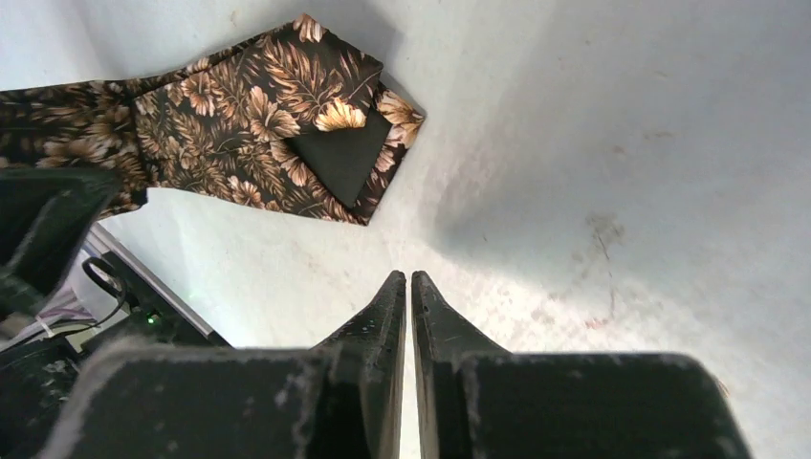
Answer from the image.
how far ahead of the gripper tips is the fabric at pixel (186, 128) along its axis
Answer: Approximately 8.3cm.
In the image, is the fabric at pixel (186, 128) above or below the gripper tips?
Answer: The fabric at pixel (186, 128) appears above the gripper tips in the image.
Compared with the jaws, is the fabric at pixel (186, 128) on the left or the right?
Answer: Should be left.
